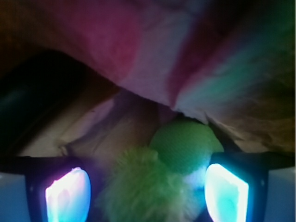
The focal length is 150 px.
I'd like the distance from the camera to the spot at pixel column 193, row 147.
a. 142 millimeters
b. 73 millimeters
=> b. 73 millimeters
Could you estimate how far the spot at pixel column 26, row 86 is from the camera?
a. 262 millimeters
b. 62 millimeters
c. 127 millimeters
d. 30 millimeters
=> b. 62 millimeters
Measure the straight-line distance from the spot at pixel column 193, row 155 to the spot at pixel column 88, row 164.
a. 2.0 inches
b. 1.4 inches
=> a. 2.0 inches
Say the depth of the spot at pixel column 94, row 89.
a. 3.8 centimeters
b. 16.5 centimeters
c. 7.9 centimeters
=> c. 7.9 centimeters
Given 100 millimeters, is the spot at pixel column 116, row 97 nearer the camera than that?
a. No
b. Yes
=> b. Yes
